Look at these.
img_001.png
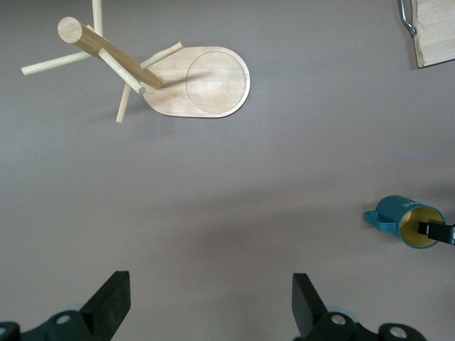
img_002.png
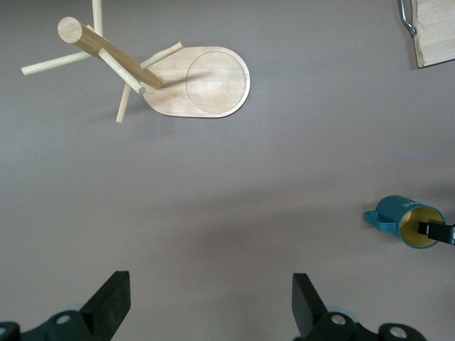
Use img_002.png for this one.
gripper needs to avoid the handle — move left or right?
left
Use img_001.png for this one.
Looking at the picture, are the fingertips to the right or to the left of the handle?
left
